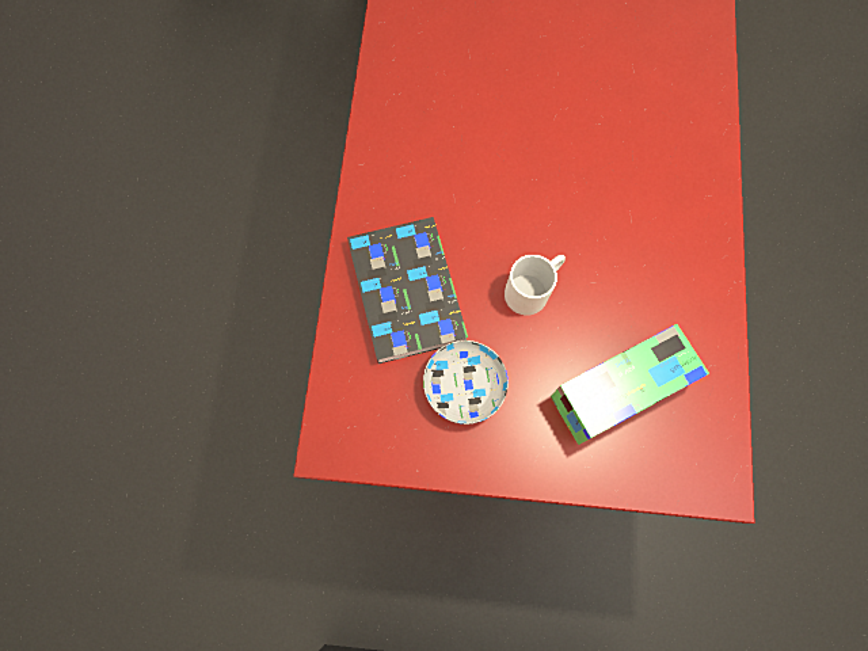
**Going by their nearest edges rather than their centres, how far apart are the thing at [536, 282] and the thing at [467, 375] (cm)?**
8.5

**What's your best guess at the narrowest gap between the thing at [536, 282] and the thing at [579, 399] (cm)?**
12.9

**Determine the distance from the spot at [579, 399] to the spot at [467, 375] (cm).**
18.5

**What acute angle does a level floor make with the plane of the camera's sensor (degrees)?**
17

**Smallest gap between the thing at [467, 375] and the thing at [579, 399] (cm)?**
7.1

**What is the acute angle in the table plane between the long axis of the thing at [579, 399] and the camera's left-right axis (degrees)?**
28

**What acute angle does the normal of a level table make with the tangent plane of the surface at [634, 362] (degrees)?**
90

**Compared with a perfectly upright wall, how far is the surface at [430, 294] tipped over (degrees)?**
90

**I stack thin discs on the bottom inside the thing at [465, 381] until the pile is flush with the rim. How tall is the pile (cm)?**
3.4

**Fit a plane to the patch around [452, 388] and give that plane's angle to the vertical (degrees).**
90

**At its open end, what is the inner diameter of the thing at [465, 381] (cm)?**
12.6

